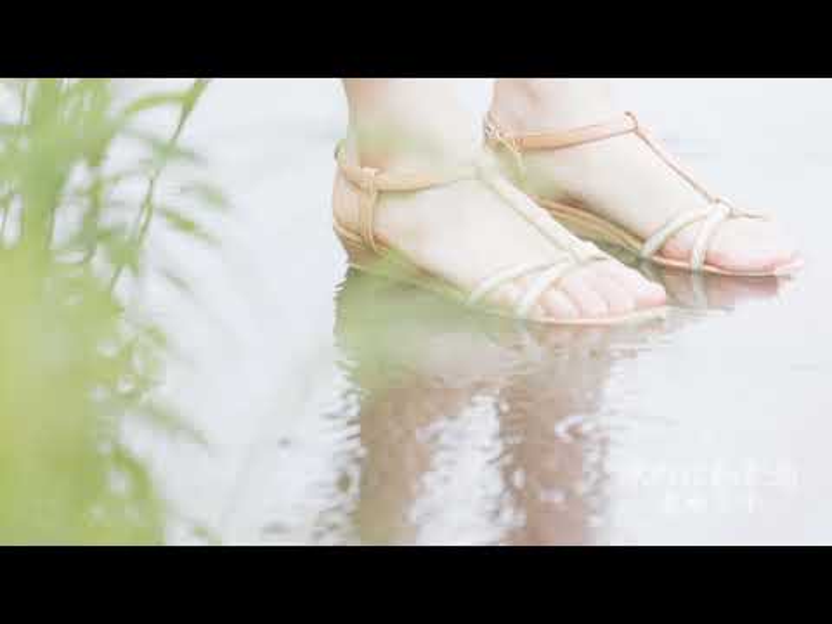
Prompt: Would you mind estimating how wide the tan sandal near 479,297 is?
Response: 0.10 metres.

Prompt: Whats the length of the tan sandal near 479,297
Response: 0.23 metres.

